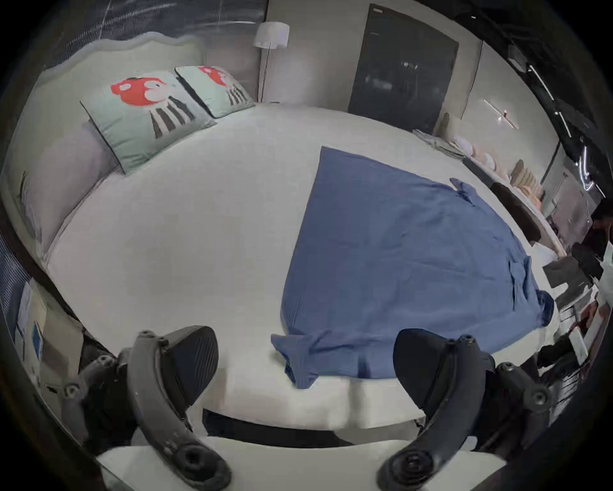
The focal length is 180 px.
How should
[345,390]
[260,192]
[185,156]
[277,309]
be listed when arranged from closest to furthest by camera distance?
1. [345,390]
2. [277,309]
3. [260,192]
4. [185,156]

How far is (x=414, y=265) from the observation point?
21.5 centimetres

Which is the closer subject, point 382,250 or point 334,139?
point 382,250

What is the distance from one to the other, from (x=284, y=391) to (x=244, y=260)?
0.453 ft

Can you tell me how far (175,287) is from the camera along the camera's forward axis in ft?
0.521

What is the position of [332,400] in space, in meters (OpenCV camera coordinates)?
(0.021, 0.129, 0.114)

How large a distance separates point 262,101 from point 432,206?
2.869m

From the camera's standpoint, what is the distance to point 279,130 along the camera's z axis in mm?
512

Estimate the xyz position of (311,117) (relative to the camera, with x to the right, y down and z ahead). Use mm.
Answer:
(22, -604, 722)

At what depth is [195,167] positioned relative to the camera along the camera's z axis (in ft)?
1.035

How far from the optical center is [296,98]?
2.071 metres

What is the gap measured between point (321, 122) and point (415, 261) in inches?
27.99

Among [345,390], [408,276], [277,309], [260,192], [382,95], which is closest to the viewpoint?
[345,390]

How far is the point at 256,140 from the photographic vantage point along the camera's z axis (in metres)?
0.428

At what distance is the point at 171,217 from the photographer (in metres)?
0.220

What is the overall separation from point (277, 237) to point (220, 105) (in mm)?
866

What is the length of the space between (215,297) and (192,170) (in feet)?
0.953

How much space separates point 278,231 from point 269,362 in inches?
5.93

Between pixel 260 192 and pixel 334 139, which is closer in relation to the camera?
pixel 260 192

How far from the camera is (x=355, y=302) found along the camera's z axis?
0.176 meters

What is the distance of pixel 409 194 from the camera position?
33.4cm

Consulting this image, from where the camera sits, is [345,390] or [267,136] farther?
[267,136]

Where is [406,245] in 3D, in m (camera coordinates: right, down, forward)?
(0.143, 0.001, 0.236)
